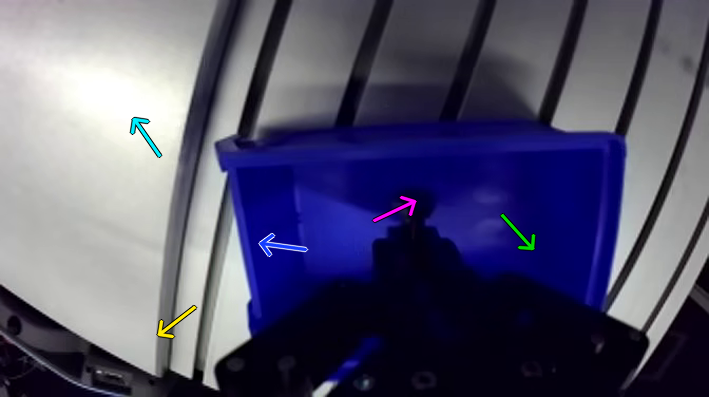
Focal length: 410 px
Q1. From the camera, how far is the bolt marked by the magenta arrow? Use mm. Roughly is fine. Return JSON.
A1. {"value_mm": 212}

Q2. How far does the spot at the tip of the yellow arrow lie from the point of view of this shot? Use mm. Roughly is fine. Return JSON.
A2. {"value_mm": 251}

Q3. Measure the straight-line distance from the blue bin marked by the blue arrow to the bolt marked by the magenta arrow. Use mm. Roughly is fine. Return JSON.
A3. {"value_mm": 82}

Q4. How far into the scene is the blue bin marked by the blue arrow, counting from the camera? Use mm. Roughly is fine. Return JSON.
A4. {"value_mm": 202}

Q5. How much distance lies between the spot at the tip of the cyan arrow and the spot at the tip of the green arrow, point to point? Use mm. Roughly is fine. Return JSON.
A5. {"value_mm": 235}

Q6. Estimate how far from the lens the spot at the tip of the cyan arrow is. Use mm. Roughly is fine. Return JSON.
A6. {"value_mm": 205}

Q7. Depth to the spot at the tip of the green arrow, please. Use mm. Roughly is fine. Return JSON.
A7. {"value_mm": 207}

